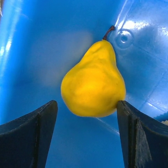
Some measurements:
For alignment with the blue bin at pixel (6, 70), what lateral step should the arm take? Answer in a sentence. The side offset from the fingertips to the blue bin at pixel (6, 70) works out to 4.8 centimetres to the left.
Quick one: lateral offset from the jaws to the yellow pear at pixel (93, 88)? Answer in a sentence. In the left-right direction, the yellow pear at pixel (93, 88) is displaced from the claw by 0.7 centimetres to the right.
